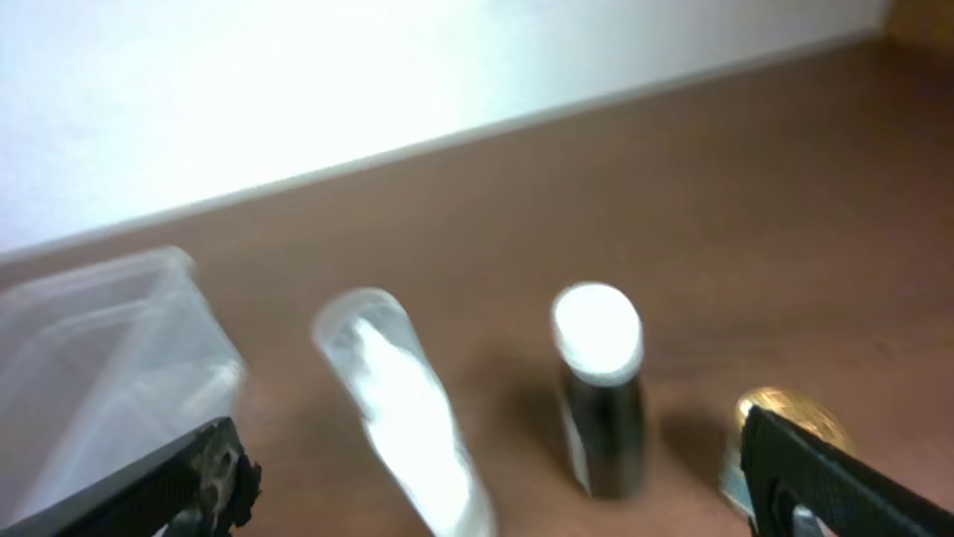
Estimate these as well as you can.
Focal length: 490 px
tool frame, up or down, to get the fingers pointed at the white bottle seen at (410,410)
down
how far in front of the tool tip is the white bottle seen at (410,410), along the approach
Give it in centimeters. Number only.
5.9
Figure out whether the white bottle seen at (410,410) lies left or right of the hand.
left
